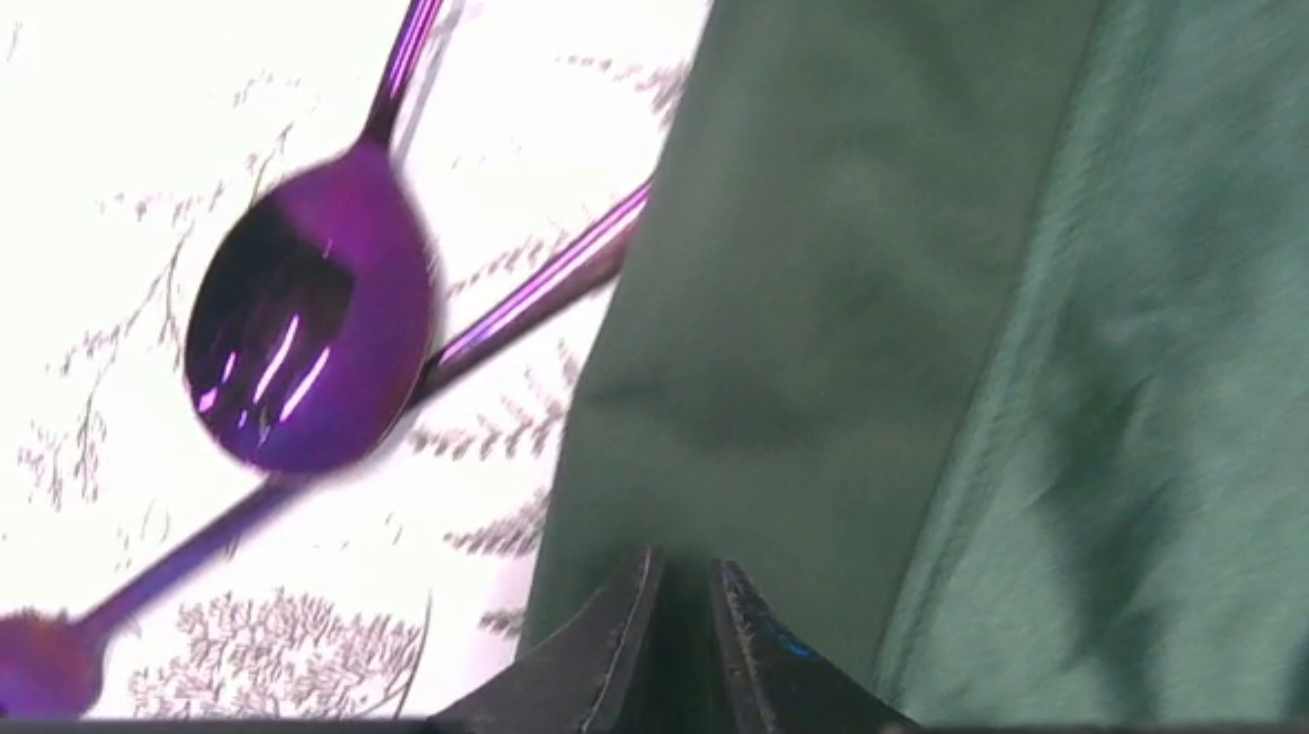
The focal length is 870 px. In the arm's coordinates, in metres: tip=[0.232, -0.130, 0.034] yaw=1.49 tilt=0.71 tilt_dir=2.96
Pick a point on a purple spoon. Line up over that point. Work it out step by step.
Purple spoon: pixel (311, 340)
Spot straight below the gripper: (679, 553)
Offset right in the image ≈ -0.060 m
Offset up in the image ≈ 0.039 m
Image right, in the arm's axes = (cos(yaw), sin(yaw)) = (cos(1.49), sin(1.49)) = (0.081, 0.997)
Image up, in the arm's axes = (-sin(yaw), cos(yaw)) = (-0.997, 0.081)
Move = offset right × image right + offset up × image up = -0.060 × (0.081, 0.997) + 0.039 × (-0.997, 0.081) = (-0.044, -0.057) m
Target = tip + move = (0.232, -0.130) + (-0.044, -0.057) = (0.188, -0.187) m
Distance to move = √((-0.044)² + (-0.057)²) = 0.072 m
Lined up before the move (within 0.02 m)? 0.072 ≥ 0.02, so no
